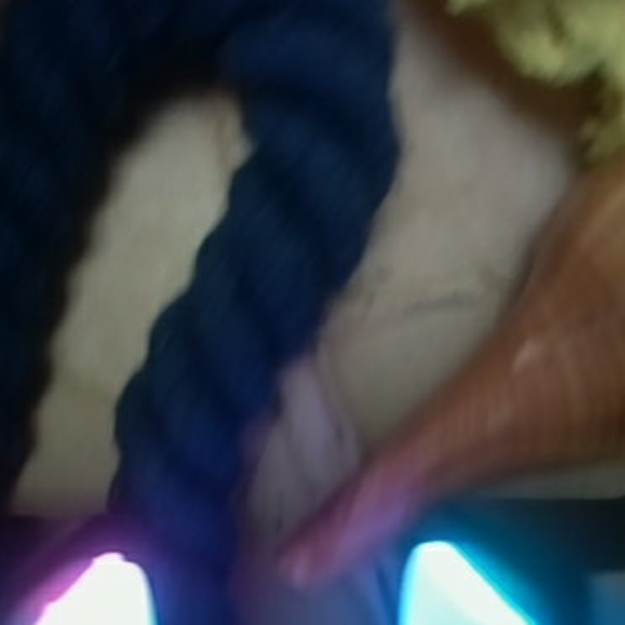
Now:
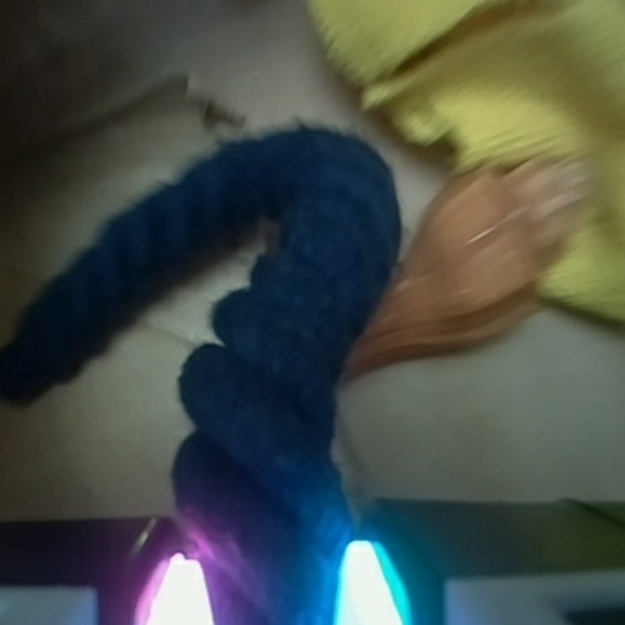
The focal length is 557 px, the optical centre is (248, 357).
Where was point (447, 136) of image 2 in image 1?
[600, 72]
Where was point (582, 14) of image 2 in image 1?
out of view
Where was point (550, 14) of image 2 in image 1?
out of view
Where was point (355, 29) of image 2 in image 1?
out of view
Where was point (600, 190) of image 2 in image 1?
out of view
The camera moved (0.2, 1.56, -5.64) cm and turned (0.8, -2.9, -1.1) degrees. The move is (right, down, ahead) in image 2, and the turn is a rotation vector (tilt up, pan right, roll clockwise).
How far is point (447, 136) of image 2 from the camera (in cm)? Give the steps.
Same point in image 1: (600, 72)
Lens distortion: too large to triangulate
Depth ≈ 11.4 cm
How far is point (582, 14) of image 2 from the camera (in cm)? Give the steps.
Same point in image 1: out of view, so can't triangulate
Depth ≈ 9.4 cm
